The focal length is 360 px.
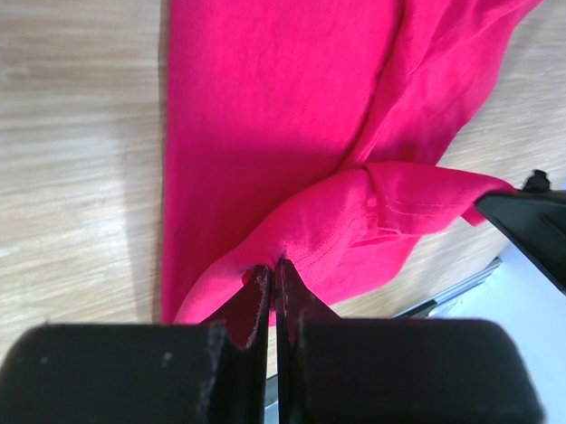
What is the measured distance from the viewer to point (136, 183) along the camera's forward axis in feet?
0.538

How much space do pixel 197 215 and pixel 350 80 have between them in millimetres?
106

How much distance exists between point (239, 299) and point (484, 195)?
206 millimetres

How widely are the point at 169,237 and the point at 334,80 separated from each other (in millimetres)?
117

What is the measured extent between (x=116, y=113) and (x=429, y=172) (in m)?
0.184

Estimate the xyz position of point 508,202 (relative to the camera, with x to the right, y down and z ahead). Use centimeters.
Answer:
(14.6, -0.6, 22.8)

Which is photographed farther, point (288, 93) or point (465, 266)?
point (465, 266)

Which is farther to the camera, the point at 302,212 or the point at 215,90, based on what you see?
the point at 302,212

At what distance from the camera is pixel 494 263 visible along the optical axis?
2.445ft

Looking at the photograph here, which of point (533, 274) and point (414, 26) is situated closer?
point (414, 26)

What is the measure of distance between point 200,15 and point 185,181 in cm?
7.3

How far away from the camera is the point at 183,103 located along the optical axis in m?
0.145

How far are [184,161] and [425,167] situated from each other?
0.502 feet

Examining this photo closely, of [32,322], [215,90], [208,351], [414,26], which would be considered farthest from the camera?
[32,322]

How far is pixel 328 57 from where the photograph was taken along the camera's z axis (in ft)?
0.542

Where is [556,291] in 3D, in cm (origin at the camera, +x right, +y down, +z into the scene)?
(53.3, 15.5, 68.4)

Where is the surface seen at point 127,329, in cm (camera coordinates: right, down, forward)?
(-1.5, 1.1, 3.3)

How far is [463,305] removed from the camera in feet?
2.859

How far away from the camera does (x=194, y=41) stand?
0.428 feet

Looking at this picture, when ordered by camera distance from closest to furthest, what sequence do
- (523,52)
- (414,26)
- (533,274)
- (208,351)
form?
1. (208,351)
2. (414,26)
3. (523,52)
4. (533,274)

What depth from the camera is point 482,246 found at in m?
0.578

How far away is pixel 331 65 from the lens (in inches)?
6.67

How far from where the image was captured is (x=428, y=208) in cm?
22.2
